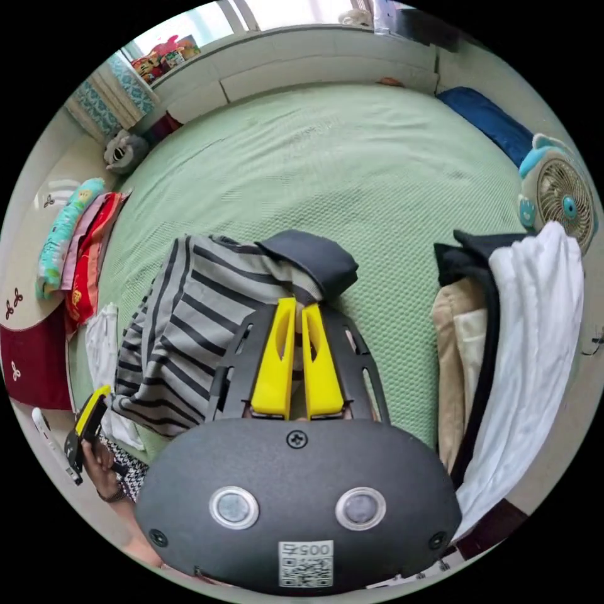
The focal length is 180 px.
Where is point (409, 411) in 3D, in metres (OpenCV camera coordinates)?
(0.137, 0.136, 0.179)

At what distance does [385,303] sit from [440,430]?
174mm

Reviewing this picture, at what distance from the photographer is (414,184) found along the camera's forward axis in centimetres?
23.5

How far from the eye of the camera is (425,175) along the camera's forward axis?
0.236 meters

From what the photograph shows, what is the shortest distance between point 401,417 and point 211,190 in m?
0.552

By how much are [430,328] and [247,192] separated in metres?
0.387

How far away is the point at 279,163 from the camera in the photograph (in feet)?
1.002

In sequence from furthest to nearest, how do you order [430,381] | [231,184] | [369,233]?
[231,184] > [369,233] > [430,381]

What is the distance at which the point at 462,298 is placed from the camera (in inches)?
5.19

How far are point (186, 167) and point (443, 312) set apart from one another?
75.2 centimetres

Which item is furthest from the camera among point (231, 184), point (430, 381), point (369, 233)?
point (231, 184)

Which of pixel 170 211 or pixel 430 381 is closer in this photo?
pixel 430 381

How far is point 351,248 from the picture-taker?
0.236 m

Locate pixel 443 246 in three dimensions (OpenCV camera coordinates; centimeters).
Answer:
(20.1, -8.4, 19.7)

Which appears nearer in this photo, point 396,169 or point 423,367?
point 423,367

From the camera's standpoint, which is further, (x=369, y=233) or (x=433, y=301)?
(x=369, y=233)

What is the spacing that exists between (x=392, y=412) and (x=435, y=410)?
0.212 ft

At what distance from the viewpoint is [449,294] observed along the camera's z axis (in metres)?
0.147

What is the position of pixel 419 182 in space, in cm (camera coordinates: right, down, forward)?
(21.3, -22.7, 23.5)

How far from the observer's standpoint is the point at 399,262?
0.709 ft

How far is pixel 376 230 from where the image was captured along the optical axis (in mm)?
233

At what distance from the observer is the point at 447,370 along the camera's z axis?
146 mm

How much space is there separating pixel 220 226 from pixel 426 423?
1.498ft
